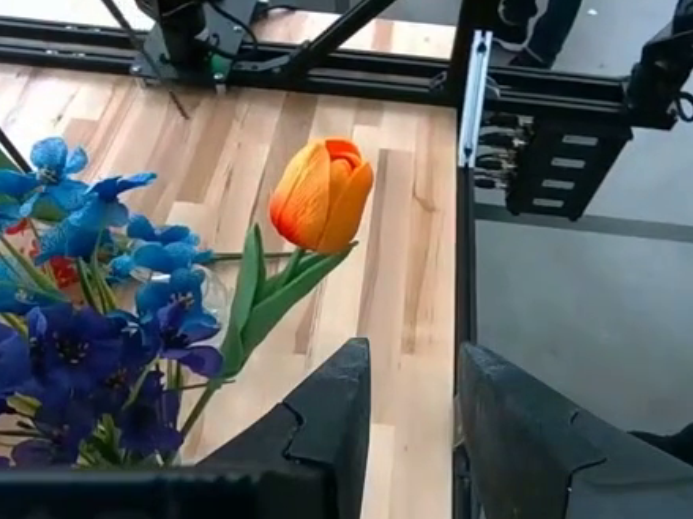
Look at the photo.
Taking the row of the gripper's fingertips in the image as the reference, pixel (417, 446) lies below it.
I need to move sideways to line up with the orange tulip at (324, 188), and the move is 3 cm left.
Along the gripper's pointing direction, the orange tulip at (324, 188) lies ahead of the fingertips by 8 cm.
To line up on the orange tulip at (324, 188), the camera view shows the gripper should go up.
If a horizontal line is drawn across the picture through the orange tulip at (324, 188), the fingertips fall below it.
